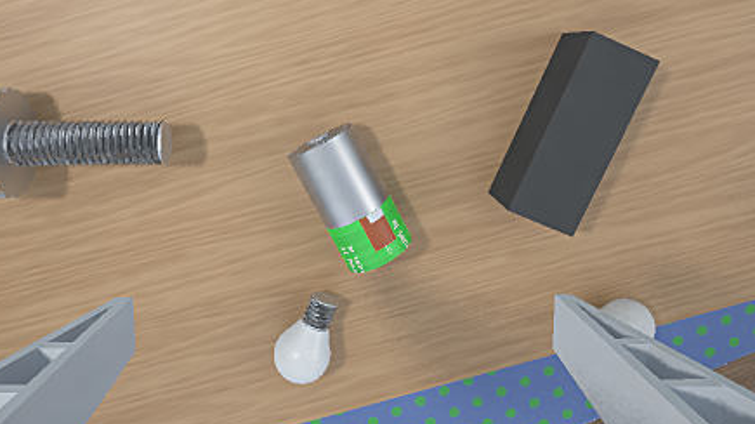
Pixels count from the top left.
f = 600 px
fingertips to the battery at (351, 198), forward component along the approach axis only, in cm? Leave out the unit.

11.3

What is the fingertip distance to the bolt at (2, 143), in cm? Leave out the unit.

18.2

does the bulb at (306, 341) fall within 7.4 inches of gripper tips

yes

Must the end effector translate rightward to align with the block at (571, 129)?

yes

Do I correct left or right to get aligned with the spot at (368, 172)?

right

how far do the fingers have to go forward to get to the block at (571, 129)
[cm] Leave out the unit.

11.3

